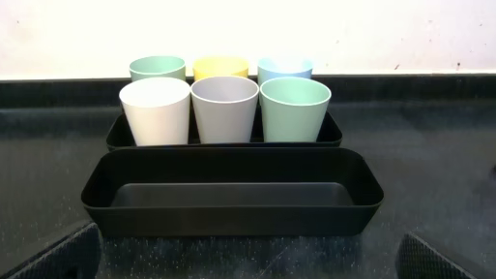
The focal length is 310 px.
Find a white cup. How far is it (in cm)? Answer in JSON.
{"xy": [156, 96], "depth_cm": 34.0}
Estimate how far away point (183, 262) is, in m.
0.261
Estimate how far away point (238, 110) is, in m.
0.320
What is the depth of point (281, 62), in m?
0.437
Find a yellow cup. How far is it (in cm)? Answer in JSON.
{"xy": [212, 66], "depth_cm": 42.3}
